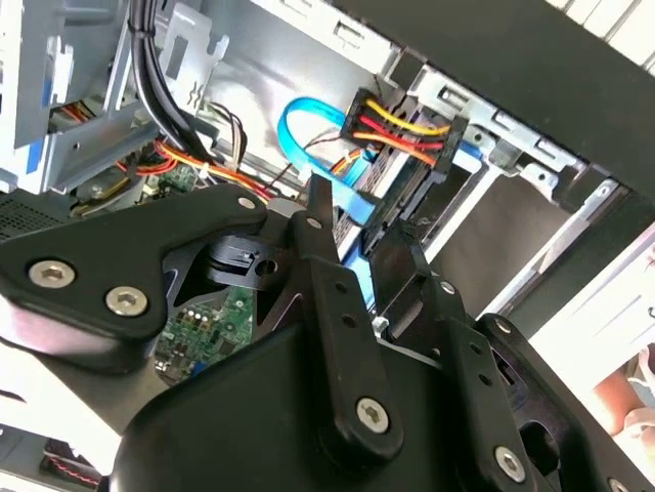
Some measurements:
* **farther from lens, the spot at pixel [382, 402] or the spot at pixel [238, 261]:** the spot at pixel [238, 261]
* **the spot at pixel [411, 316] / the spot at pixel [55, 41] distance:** 166 millimetres
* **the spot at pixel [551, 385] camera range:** 102 millimetres
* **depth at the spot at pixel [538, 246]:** 206 millimetres
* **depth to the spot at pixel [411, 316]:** 124 millimetres
